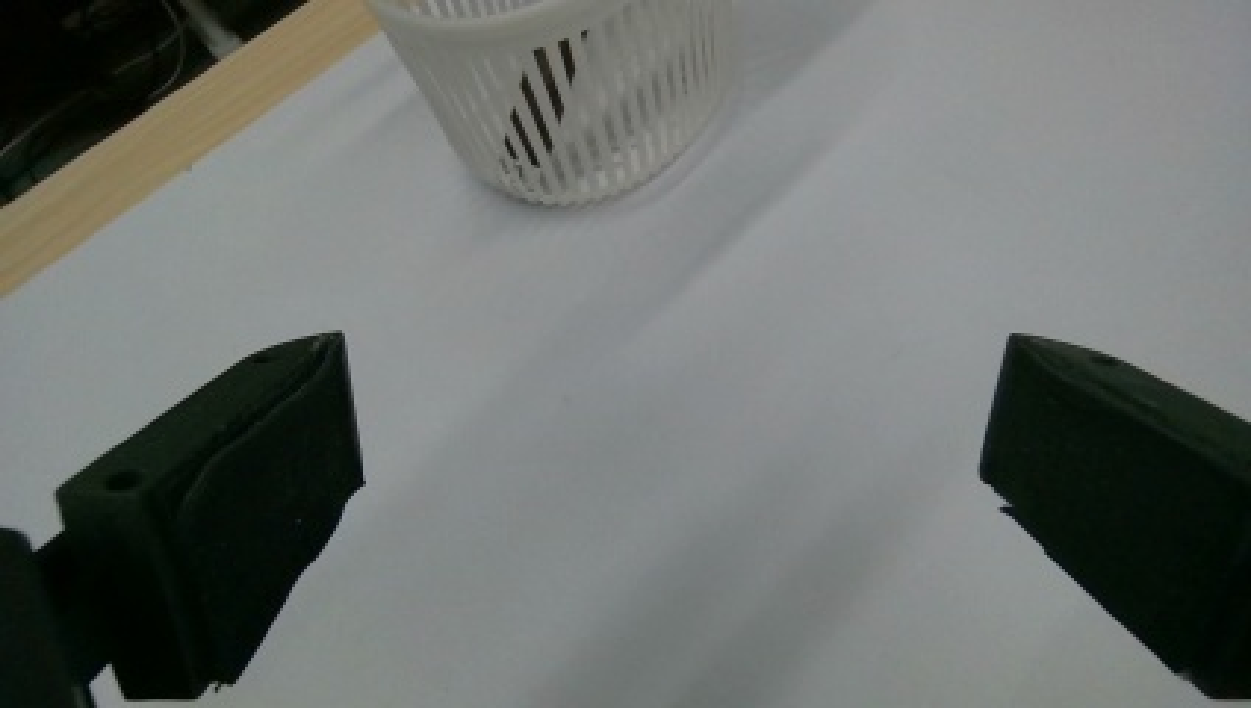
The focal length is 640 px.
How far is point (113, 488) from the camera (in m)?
0.058
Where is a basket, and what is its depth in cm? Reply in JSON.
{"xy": [576, 92], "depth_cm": 20.1}
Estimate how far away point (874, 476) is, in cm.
19.1
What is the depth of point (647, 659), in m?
0.177
